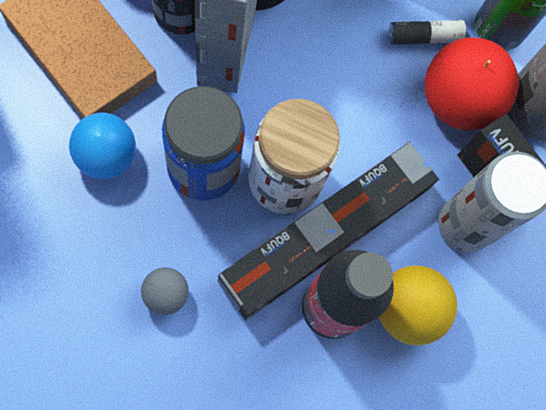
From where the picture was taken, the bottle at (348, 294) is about 56.4 cm away.
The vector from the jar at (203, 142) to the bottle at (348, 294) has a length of 16.0 cm.
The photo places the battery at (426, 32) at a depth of 75.9 cm.
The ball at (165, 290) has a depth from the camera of 65.8 cm.
